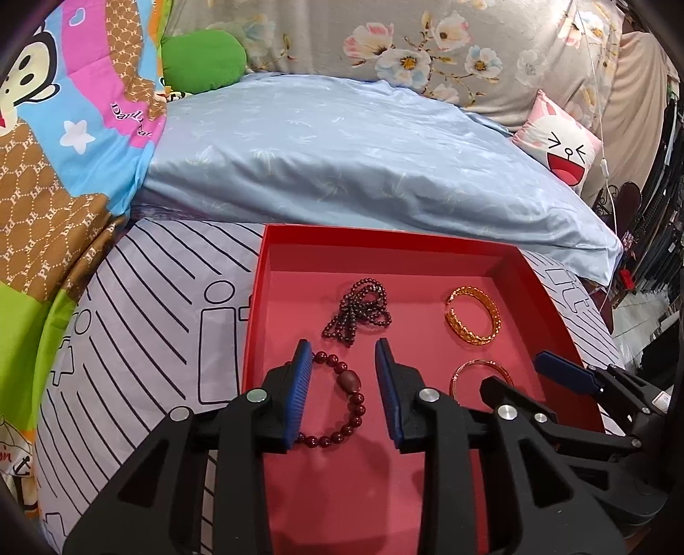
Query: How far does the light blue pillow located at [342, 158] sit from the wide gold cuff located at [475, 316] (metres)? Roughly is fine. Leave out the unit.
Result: 0.24
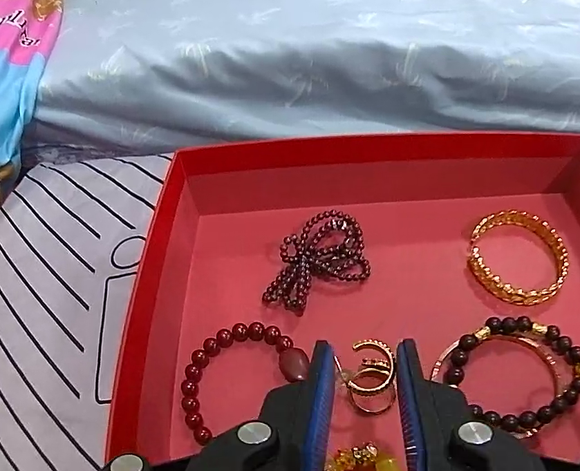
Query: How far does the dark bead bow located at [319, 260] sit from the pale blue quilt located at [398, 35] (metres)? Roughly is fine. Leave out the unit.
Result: 0.23
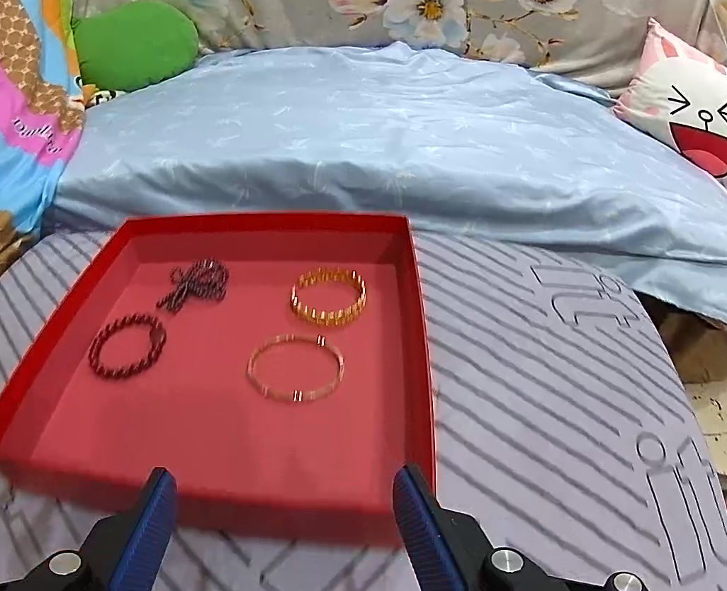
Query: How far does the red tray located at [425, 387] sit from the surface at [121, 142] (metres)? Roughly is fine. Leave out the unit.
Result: 0.57
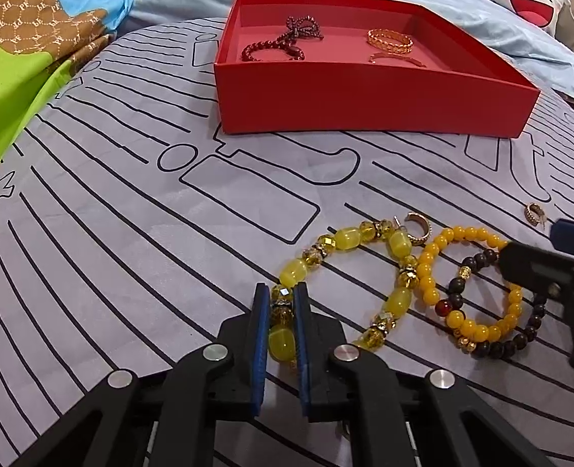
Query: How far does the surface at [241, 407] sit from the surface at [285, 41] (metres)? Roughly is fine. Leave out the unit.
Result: 0.33
